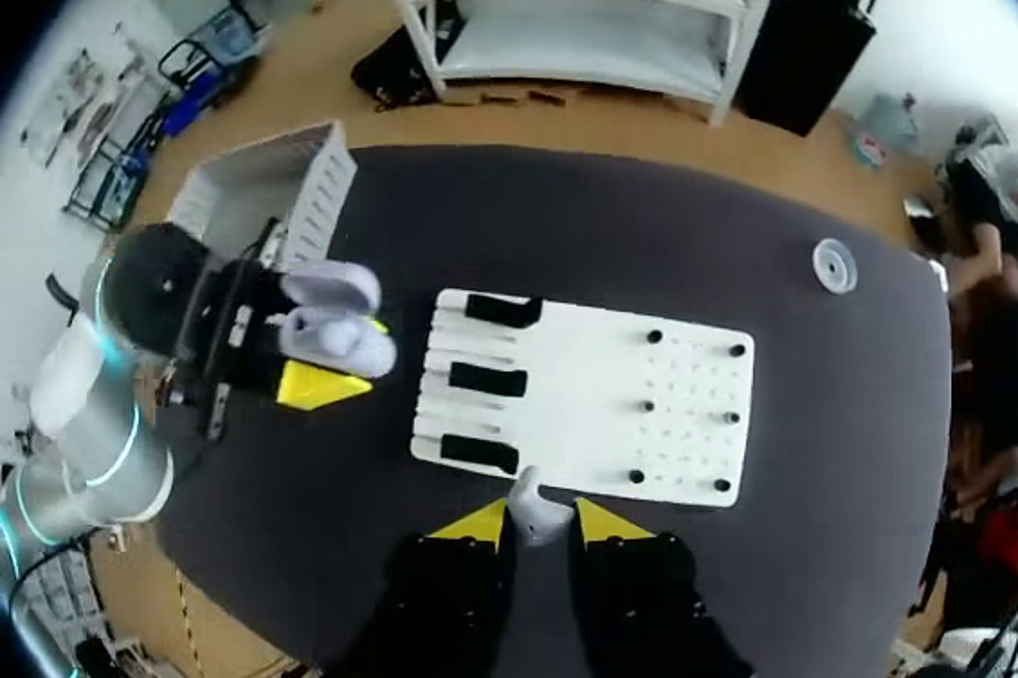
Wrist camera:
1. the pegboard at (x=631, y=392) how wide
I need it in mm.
approx. 158 mm
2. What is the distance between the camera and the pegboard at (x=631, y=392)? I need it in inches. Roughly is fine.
approx. 13 in
